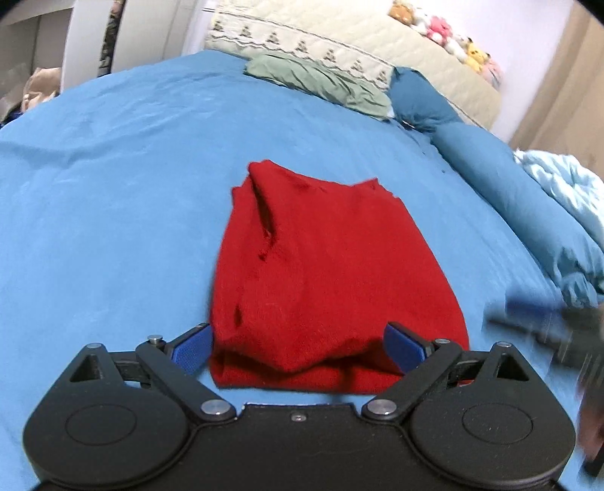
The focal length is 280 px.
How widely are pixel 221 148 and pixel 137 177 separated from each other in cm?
13.8

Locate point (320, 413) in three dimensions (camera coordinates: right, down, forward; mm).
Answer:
(4, 37, 58)

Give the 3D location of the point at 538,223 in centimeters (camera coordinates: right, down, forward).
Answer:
(63.0, -9.0, 53.9)

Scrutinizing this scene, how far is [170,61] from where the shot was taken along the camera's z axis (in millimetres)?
630

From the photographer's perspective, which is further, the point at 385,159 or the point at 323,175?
the point at 385,159

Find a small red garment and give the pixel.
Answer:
[321, 272]

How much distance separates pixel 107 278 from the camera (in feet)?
0.508

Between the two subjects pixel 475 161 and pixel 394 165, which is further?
pixel 475 161

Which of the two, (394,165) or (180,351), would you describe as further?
(394,165)

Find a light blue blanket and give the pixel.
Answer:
[566, 189]

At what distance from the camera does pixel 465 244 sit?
0.427 m

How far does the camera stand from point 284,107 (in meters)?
0.632

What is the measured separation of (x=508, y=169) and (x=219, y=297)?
3.111 feet

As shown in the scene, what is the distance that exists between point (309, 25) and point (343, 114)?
2.384 feet

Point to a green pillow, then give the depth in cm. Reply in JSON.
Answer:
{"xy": [321, 81], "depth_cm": 93.5}

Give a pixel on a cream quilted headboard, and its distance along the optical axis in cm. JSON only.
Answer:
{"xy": [340, 42], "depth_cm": 110.8}

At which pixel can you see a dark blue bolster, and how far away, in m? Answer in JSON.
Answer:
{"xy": [510, 181], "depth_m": 0.661}

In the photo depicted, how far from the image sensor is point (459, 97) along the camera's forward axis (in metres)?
1.285

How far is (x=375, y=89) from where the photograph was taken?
3.435 ft

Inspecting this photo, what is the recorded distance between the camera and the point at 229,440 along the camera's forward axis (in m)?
0.048

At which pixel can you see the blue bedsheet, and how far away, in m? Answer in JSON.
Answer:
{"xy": [113, 196], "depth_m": 0.208}

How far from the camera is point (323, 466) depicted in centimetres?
4.1

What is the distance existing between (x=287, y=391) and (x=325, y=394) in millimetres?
25
